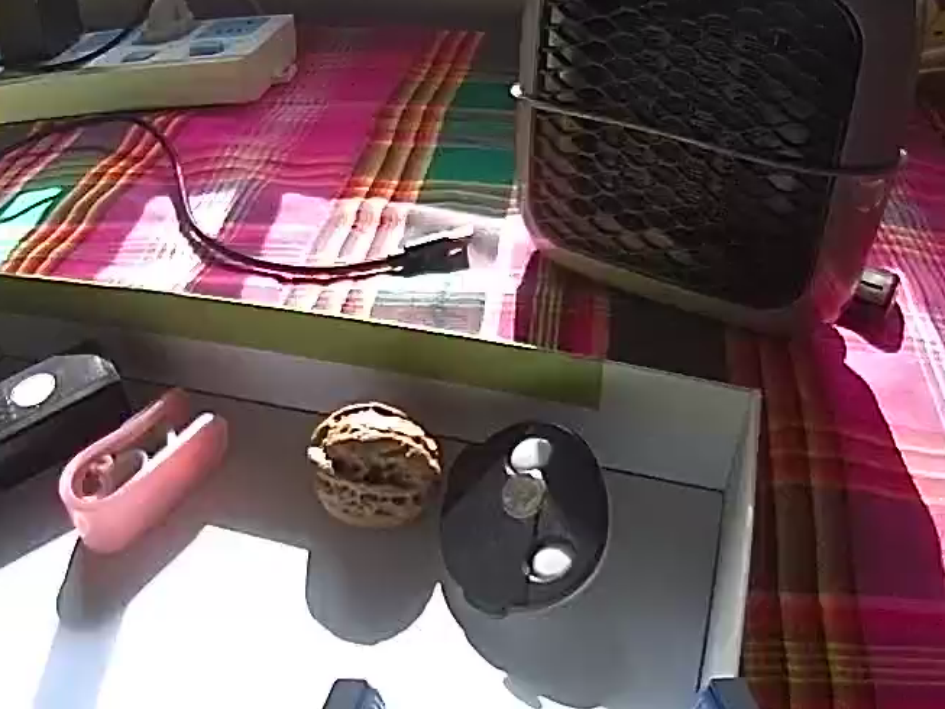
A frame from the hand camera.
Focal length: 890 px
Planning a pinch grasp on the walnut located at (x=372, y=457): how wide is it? 3.0 cm
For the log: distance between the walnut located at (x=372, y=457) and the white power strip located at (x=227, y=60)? 29.8 cm
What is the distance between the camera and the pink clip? 21.0 cm
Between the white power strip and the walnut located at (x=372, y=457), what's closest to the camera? the walnut
